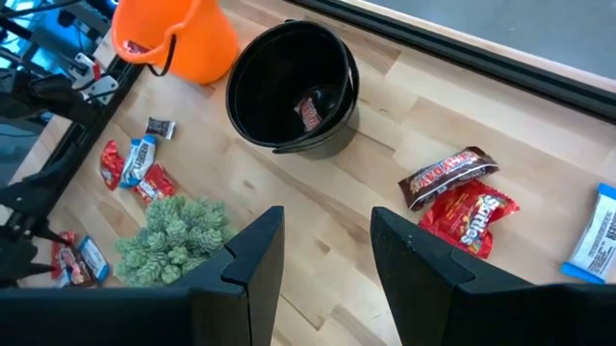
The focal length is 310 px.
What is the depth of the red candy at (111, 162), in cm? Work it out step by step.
Physical size ~ 8.2 cm
Edge pixels: (107, 186), (116, 142)
Size in pixels = sqrt((116 - 107)**2 + (186 - 142)**2) = 45 px
Depth = focal length * physical size / size in pixels = 310 * 8.2 / 45 = 56.5 cm
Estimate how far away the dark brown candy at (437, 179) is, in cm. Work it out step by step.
Physical size ~ 9.5 cm
Edge pixels: (405, 196), (487, 155)
Size in pixels = sqrt((487 - 405)**2 + (196 - 155)**2) = 92 px
Depth = focal length * physical size / size in pixels = 310 * 9.5 / 92 = 32.0 cm
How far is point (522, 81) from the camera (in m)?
0.332
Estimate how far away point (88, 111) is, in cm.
59.4
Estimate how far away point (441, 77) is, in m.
0.382
